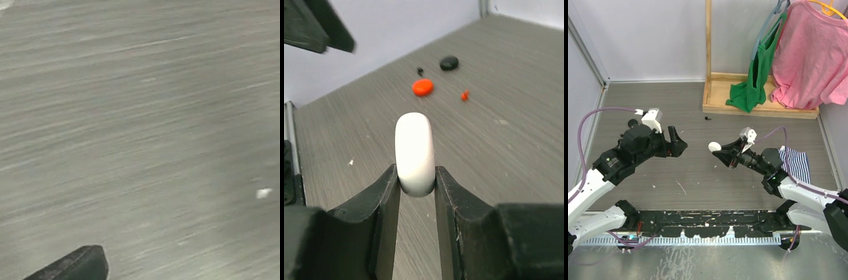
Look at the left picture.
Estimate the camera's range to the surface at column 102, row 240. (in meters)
About 0.365m.

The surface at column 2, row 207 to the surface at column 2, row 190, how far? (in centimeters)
Somewhere around 1.2cm.

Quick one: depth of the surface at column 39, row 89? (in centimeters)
About 38.0cm from the camera.

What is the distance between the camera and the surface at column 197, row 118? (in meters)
It's 0.405m away.

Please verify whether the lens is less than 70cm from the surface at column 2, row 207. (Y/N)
Y.

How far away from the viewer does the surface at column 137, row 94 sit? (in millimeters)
Approximately 397mm.

